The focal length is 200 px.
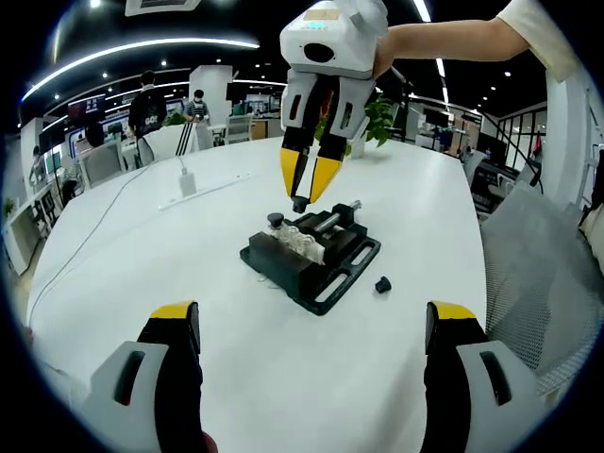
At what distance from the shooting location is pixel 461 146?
4.037 m

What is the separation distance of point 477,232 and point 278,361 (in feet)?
1.462

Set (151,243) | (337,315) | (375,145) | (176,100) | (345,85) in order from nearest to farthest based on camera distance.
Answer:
(345,85) < (337,315) < (151,243) < (375,145) < (176,100)

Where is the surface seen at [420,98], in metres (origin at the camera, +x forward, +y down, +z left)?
(4.649, -3.767, -3.447)

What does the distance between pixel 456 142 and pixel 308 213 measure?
232.81 inches

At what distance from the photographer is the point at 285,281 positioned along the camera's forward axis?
19.2cm

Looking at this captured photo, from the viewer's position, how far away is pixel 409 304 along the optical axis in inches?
7.40

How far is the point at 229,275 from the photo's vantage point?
219 millimetres

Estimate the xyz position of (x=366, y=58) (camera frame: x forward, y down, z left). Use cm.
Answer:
(10.8, -12.1, -4.3)

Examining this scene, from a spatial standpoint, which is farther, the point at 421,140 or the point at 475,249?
the point at 421,140

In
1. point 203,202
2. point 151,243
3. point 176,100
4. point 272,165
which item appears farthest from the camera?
point 176,100

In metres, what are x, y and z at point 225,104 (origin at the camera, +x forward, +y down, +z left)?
(4.597, -3.266, 2.360)

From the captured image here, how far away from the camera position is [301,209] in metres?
0.194

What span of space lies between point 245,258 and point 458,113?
7.203 m

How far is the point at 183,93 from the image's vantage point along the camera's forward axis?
4174 mm

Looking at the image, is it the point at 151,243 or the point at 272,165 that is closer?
the point at 151,243

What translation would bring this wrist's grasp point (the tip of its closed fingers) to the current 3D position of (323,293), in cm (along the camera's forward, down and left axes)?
(8.8, 1.9, -1.2)

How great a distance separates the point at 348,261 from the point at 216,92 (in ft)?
20.023

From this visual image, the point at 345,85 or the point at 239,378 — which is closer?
the point at 239,378

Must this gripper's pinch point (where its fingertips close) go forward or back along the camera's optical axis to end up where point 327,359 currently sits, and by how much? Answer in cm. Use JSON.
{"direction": "forward", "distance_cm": 2.4}

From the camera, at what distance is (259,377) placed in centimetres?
12.0

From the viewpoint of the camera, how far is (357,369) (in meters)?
0.129

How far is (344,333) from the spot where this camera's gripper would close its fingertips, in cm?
7.2

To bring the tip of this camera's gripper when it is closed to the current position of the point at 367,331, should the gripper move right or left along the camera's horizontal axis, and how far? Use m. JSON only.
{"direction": "right", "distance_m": 0.052}

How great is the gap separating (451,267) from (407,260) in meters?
0.077

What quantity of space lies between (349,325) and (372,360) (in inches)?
1.69

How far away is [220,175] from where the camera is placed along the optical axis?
55.1 cm
